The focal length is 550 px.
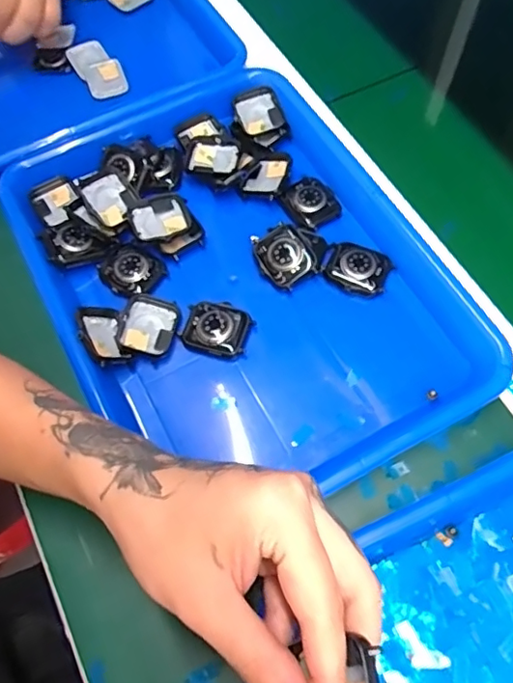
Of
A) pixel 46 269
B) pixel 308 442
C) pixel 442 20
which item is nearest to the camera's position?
pixel 308 442

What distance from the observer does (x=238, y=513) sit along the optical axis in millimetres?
210

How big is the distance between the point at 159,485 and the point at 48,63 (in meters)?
0.44

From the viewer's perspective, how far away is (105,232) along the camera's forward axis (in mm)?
409

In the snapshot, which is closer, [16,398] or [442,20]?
[16,398]

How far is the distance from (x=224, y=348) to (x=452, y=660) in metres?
0.22

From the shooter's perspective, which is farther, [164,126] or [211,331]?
[164,126]

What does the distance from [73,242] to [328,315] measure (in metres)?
0.19

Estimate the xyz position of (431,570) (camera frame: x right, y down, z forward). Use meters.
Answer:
(0.100, 0.131, 0.316)

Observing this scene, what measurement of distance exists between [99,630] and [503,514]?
9.53 inches

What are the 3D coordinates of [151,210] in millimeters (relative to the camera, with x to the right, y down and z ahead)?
(-79, -98, 416)

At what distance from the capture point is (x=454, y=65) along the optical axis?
88.4 centimetres

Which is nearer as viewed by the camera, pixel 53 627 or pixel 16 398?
pixel 16 398

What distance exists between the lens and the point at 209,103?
0.45 m

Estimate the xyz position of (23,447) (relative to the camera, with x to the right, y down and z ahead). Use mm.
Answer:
(-117, 53, 278)

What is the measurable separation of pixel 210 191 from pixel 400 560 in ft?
0.96

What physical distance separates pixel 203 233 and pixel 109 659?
28.2cm

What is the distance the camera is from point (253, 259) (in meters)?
0.41

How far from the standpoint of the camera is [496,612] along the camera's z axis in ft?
1.00

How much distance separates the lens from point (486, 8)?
80.1cm

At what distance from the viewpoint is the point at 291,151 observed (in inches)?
17.79

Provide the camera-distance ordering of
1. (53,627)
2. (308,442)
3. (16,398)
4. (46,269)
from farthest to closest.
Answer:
(53,627) → (46,269) → (308,442) → (16,398)

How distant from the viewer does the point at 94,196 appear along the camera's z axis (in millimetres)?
420
